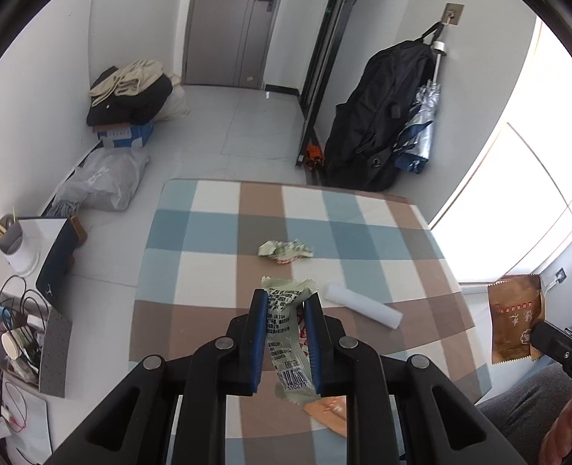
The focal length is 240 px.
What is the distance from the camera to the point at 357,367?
0.209ft

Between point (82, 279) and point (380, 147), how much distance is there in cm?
96.0

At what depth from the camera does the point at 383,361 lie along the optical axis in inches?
2.74

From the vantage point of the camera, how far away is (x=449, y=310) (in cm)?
26.8

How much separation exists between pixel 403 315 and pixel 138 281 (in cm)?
30.8

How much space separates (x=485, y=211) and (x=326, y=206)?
1.458ft

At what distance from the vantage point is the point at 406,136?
1.408ft

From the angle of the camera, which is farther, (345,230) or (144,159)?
(144,159)

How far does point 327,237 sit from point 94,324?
27.45 inches

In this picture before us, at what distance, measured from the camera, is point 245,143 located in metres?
1.265

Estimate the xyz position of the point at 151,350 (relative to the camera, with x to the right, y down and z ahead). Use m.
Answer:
(-0.122, 0.106, 0.169)

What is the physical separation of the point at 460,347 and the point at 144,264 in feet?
1.358

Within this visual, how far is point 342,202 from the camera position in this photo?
36.4 centimetres

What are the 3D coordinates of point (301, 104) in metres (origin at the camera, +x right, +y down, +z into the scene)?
(0.147, -1.178, 1.949)

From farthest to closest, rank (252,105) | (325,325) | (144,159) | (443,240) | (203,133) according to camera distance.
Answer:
1. (252,105)
2. (203,133)
3. (144,159)
4. (443,240)
5. (325,325)

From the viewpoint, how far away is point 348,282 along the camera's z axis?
0.270m

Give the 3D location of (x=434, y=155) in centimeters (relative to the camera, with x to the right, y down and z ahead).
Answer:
(33.3, -17.5, 43.5)

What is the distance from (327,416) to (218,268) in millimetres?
188

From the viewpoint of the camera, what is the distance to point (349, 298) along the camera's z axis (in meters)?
0.246

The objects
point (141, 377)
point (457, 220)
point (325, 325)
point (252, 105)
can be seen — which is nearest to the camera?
point (141, 377)

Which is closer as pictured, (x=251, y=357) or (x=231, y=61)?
(x=251, y=357)

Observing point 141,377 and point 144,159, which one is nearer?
point 141,377

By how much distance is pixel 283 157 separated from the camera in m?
1.244
